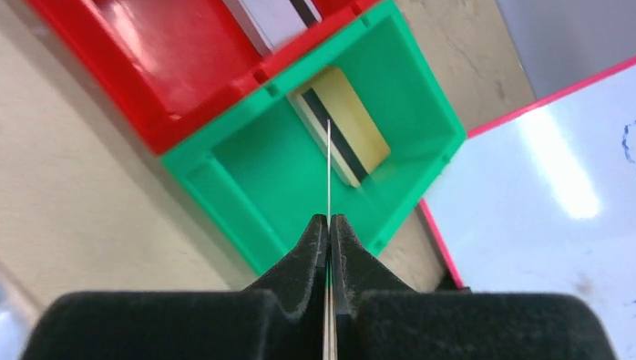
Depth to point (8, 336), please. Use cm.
20.5
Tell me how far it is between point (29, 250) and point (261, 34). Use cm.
19.2
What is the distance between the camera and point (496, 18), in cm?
48.5
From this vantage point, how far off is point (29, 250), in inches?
8.4
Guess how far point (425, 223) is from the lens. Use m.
0.377
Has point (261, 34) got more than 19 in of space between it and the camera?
No
